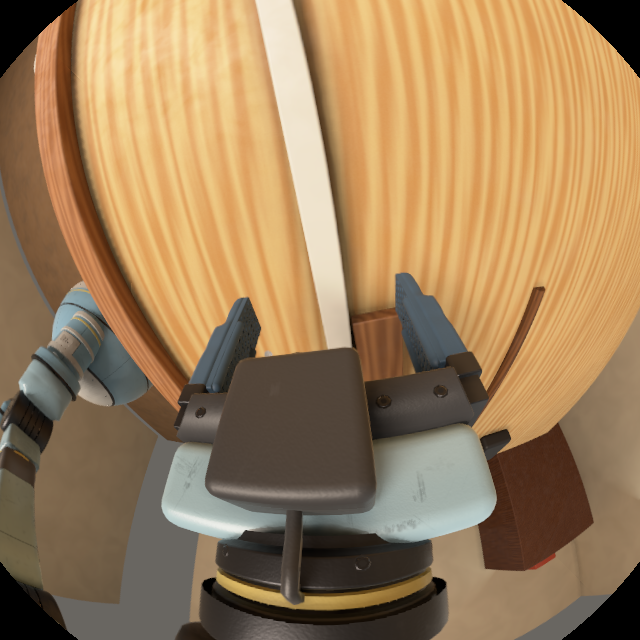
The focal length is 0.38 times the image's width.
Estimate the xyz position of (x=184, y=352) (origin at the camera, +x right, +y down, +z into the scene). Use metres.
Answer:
(-0.212, 0.051, 0.335)

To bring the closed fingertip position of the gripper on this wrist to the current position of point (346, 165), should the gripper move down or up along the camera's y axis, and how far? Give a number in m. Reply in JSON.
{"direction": "up", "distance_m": 0.127}

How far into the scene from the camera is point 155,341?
1.013 feet

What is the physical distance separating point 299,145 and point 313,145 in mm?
11

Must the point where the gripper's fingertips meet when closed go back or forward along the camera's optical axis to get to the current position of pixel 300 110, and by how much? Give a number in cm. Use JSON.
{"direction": "back", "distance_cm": 2.2}

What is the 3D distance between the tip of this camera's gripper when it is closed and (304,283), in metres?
0.110

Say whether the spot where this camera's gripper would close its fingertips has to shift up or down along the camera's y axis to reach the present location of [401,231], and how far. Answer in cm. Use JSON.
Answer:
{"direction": "up", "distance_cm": 7.8}

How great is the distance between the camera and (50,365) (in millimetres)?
322

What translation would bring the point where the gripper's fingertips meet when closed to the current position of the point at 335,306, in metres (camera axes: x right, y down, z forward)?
(0.014, -0.002, 0.093)

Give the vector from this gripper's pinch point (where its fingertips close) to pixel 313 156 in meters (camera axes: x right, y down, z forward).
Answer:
(-0.007, -0.117, 0.003)

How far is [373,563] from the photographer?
0.029m

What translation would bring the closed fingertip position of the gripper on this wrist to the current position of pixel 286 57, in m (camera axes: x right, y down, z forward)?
(-0.028, -0.190, -0.053)

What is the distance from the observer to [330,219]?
194mm

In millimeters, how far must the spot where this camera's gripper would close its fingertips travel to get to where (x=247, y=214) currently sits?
130

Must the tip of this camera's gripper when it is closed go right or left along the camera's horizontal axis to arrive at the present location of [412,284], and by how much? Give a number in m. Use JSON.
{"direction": "right", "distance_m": 0.050}

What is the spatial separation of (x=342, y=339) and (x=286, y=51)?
295 millimetres

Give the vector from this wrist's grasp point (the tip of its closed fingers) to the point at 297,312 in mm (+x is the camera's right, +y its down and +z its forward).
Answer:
(-29, 3, 129)

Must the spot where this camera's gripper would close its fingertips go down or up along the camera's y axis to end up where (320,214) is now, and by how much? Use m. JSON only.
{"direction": "up", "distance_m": 0.078}

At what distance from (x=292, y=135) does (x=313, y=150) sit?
2.1 centimetres

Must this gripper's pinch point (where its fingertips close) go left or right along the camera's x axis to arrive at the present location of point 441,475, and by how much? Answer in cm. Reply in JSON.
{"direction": "right", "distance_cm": 2.7}
